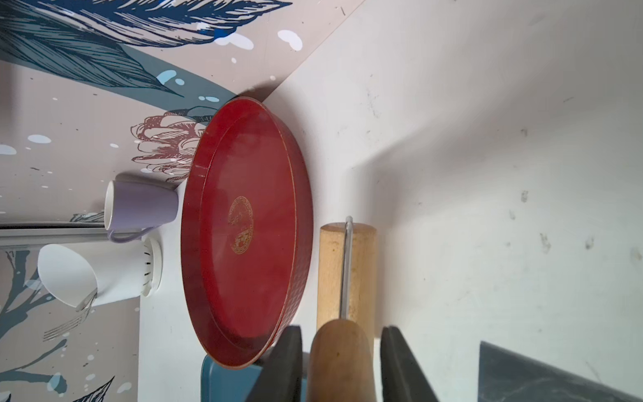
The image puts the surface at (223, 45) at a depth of 11.8in.
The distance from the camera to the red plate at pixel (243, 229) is 14.6in.
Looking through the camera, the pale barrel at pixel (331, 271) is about 6.8in away.
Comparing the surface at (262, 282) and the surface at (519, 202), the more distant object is the surface at (262, 282).
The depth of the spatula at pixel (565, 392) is 5.3in.
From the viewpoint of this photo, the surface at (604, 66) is 4.9in away.
